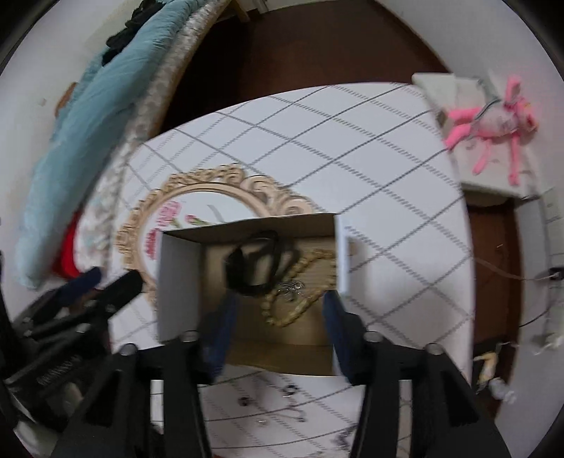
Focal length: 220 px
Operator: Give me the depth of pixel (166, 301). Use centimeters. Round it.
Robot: 20 cm
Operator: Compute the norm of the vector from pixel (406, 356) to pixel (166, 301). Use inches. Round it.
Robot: 9 in
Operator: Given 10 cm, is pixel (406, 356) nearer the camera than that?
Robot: Yep
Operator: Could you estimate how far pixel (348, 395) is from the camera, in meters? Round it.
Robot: 0.18 m
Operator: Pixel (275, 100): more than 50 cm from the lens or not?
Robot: Nope
